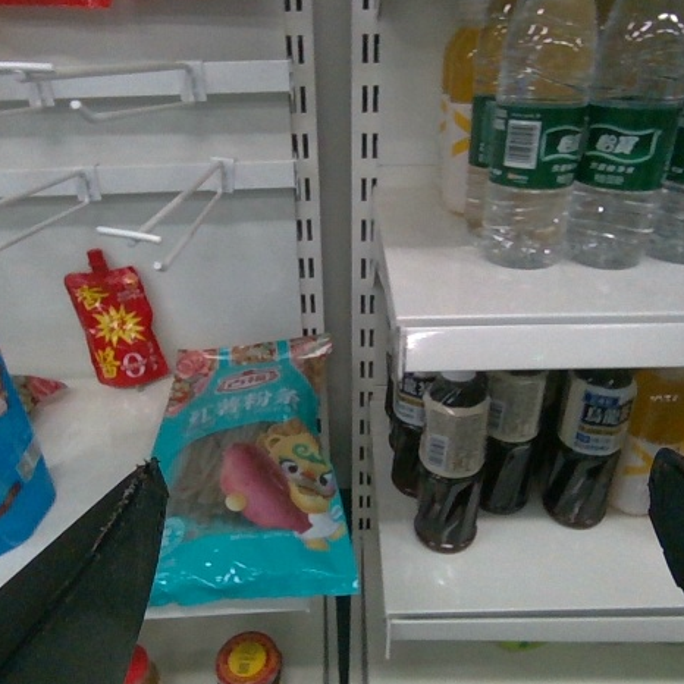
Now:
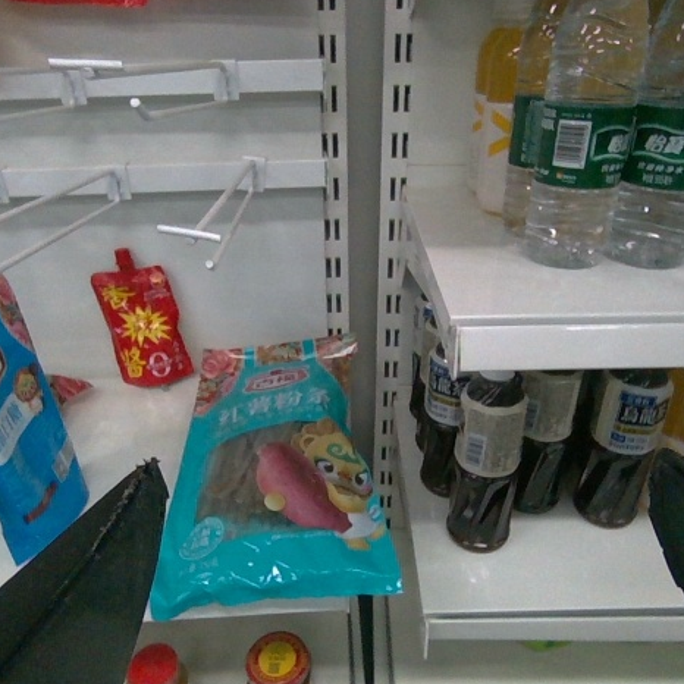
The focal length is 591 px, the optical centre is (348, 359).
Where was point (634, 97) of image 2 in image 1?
[584, 97]
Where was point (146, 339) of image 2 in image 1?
[119, 340]
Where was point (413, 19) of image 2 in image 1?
[379, 20]
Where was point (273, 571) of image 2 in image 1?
[230, 571]
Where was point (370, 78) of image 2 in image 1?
[339, 79]
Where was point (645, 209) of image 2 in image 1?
[599, 209]
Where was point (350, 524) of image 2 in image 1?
[310, 525]
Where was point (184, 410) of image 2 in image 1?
[158, 410]
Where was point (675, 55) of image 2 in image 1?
[624, 55]
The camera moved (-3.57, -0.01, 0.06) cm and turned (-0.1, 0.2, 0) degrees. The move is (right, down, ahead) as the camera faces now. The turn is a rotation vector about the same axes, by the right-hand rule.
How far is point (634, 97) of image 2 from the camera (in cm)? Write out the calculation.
In image 1: (584, 97)
Lens distortion: small
With the camera's turn undone = (584, 97) rotated by (0.1, -0.2, 0) degrees = (582, 96)
Disparity in x = 582 - 634 = -52 px
Pixels from centre = 582 - 348 = 234 px
Depth = (focal length * move right - pixels from centre * move ahead) / disparity = (591 * (-3.57) - 234 * 0.06) / (-52) = (-2109.87 - 14.04) / (-52) = -2123.91 / (-52) = 40.8 cm
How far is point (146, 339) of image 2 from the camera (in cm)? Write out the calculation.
In image 1: (119, 340)
Lens distortion: small
With the camera's turn undone = (119, 340) rotated by (0.1, -0.2, 0) degrees = (117, 339)
Disparity in x = 117 - 146 = -29 px
Pixels from centre = 117 - 348 = -231 px
Depth = (focal length * move right - pixels from centre * move ahead) / disparity = (591 * (-3.57) - (-231) * 0.06) / (-29) = (-2109.87 - (-13.86)) / (-29) = -2096.01 / (-29) = 72.3 cm
